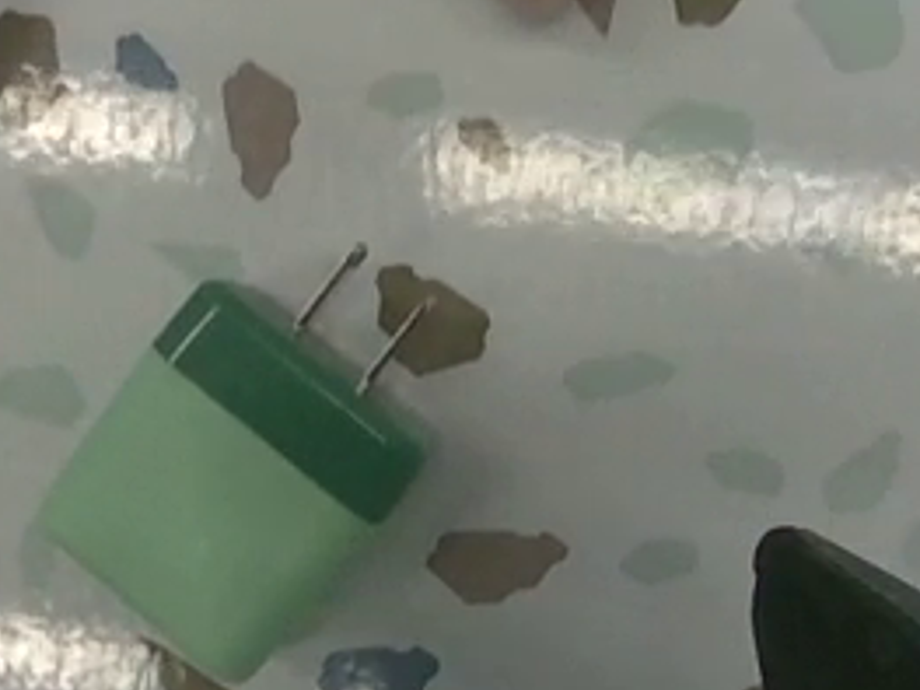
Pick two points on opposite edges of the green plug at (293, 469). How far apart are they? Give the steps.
Actual size ≈ 4.1 cm
Edges: (145, 358), (375, 530)
Size in pixels = √((375 - 145)² + (530 - 358)²) = 287 px
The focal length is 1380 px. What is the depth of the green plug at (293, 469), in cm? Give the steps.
Depth = focal length · actual size / size in pixels = 1380 · 4.1 / 287 = 19.7 cm
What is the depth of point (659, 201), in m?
0.208
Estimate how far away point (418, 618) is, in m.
0.215
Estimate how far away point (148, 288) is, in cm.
21.9
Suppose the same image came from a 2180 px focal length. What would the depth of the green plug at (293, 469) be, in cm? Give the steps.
Depth = focal length · actual size / size in pixels = 2180 · 4.1 / 287 = 31.1 cm
